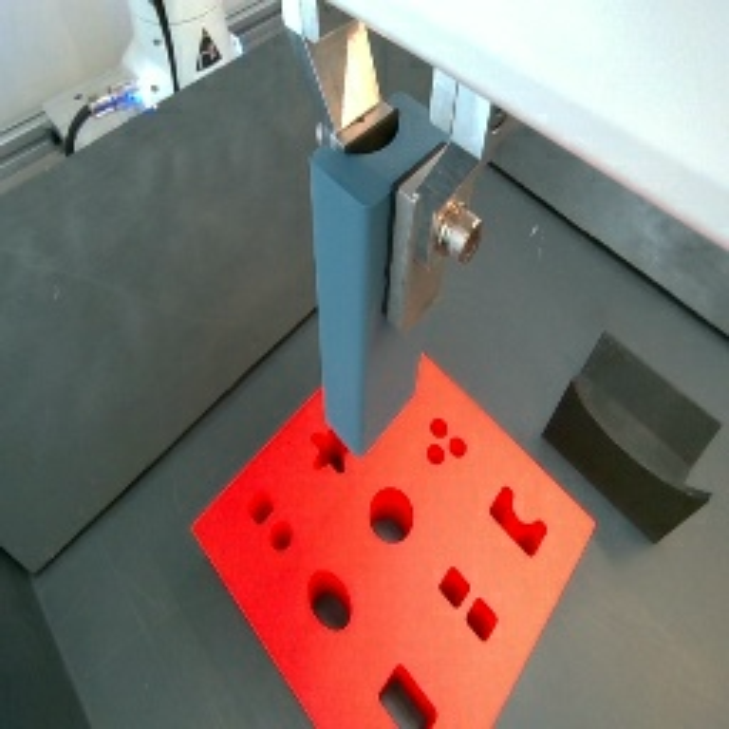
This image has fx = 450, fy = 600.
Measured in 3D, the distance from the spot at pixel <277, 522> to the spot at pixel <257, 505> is 26 mm.
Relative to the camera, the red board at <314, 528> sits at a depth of 348 mm.
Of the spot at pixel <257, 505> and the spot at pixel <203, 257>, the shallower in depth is the spot at pixel <257, 505>.
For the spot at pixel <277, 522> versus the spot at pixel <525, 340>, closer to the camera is the spot at pixel <277, 522>.
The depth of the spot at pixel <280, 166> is 470 mm.
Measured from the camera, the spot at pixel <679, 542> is 397 mm away.
